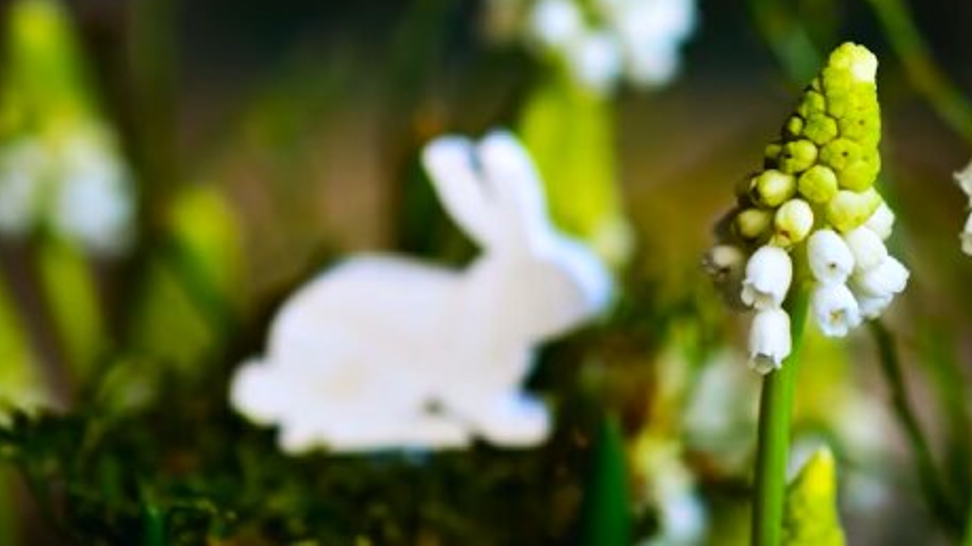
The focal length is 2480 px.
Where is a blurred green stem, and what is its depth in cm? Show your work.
Location: (913, 428)
Edge pixels: (875, 320), (954, 528)
Span in the image = sqrt((954 - 875)^2 + (528 - 320)^2) = 222 px
Real span: about 2.4 cm
Depth = focal length * real span / span in the image = 2480 * 2.4 / 222 = 26.8 cm
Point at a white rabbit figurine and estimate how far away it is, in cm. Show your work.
Location: (430, 322)
Edge pixels: (282, 437), (553, 229)
Span in the image = sqrt((553 - 282)^2 + (437 - 229)^2) = 342 px
Real span: about 3.8 cm
Depth = focal length * real span / span in the image = 2480 * 3.8 / 342 = 27.6 cm
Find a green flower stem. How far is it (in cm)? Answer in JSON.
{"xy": [913, 47], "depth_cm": 29.1}
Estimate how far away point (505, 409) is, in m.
0.271
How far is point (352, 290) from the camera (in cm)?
27.5
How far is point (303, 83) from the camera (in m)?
0.369
